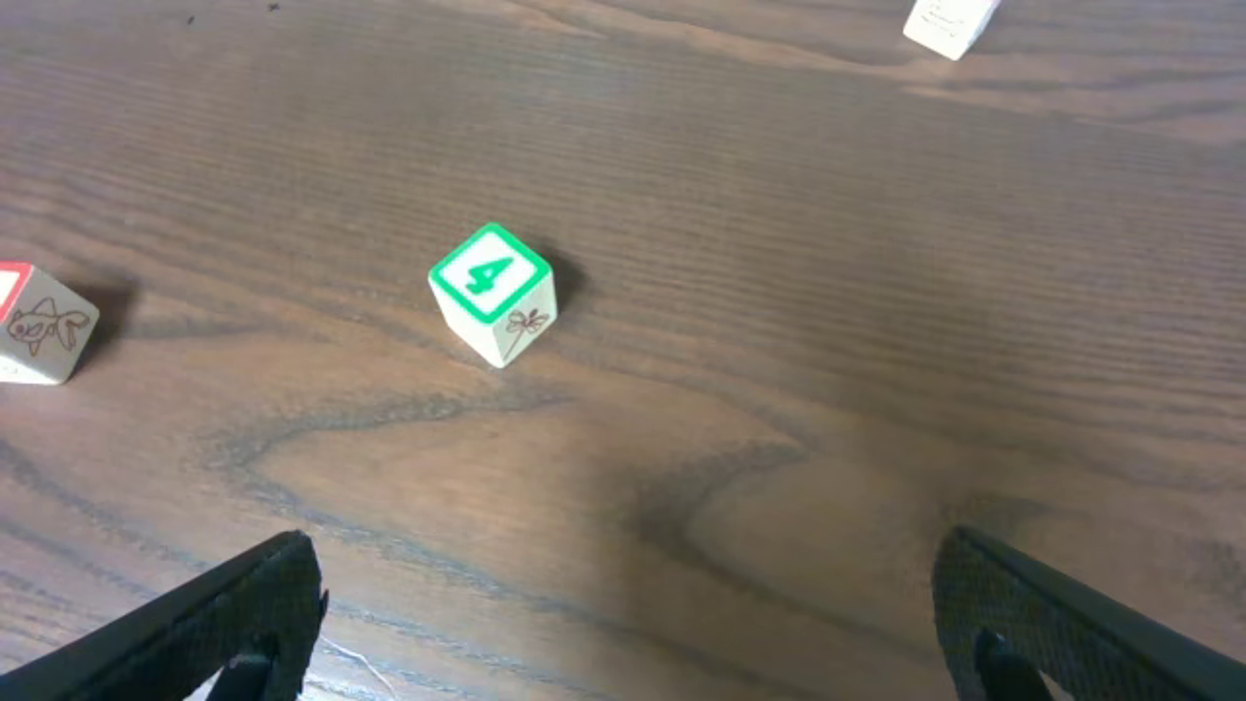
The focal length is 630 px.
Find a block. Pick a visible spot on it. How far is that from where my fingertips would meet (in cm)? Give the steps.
Where the fingertips would meet: pixel (615, 579), depth: about 9.5 cm
Block: pixel (491, 281), depth: about 19.9 cm
Ahead = object depth - fingertip depth = 19.9 - 9.5 = 10.4 cm
Right of the fingertips: about -3.9 cm
Down from the fingertips: about -5.6 cm
Distance = sqrt(ahead^2 + right^2 + down^2) = sqrt(10.4^2 + (-3.9)^2 + (-5.6)^2) = 12.4 cm
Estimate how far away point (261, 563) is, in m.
0.082
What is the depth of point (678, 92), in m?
0.280
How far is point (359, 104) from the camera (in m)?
0.273
